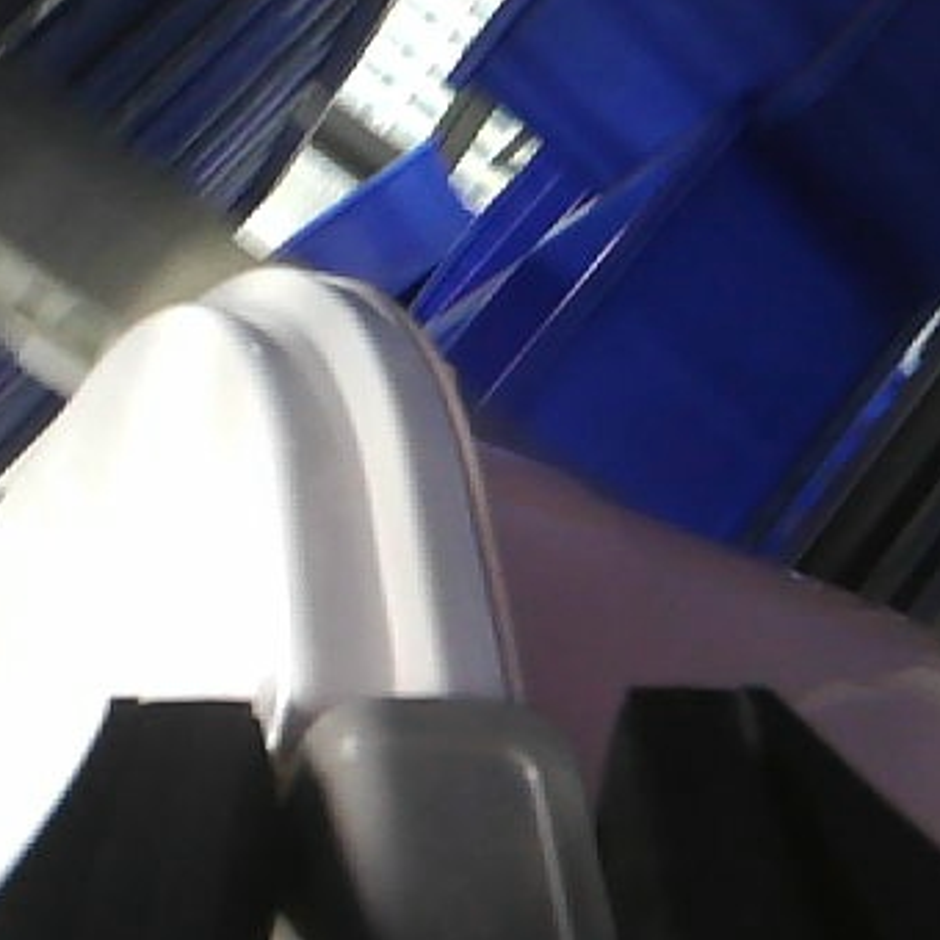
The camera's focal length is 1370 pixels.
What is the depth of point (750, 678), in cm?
20.5
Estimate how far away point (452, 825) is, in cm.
10.2
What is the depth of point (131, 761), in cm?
10.0
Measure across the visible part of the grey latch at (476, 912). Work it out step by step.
Physical size ≈ 2.5 cm
Edges: (289, 918), (609, 908)
Size in pixels = √((609 − 289)² + (918 − 908)²) = 320 px
